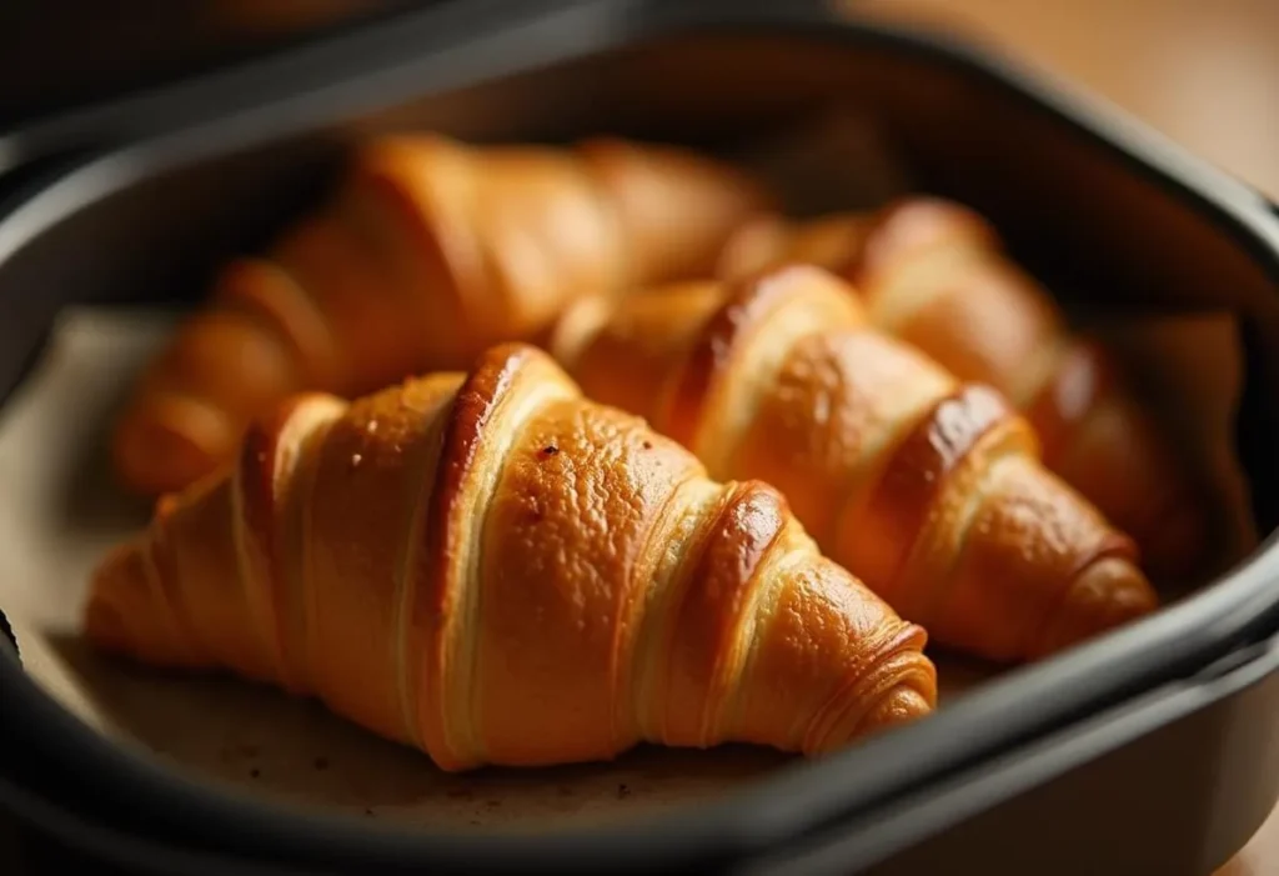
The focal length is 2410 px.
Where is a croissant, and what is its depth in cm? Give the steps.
Location: (508, 581)
Opposite edges: (118, 549), (923, 645)
Apparent size = sqrt((923 - 118)**2 + (645 - 549)**2) = 811 px
Actual size ~ 12.2 cm
Depth = focal length * actual size / apparent size = 2410 * 12.2 / 811 = 36.3 cm
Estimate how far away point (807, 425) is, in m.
0.392
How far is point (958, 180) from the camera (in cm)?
50.3
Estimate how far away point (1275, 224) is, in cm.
42.6
